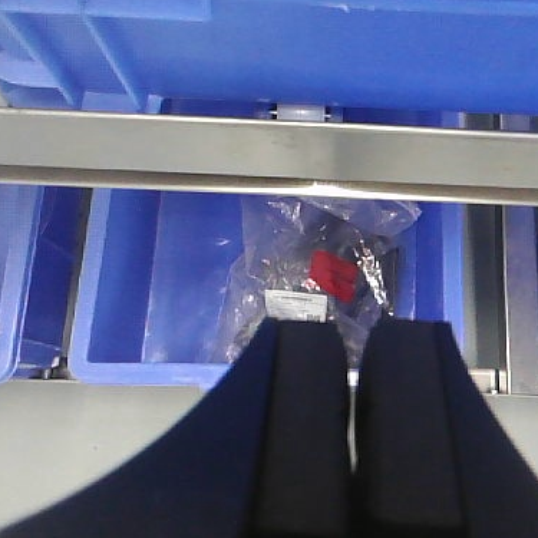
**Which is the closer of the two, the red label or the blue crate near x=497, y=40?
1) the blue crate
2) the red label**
1

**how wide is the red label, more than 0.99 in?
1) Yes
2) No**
1

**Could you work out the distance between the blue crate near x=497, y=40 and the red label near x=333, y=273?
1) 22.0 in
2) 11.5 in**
1

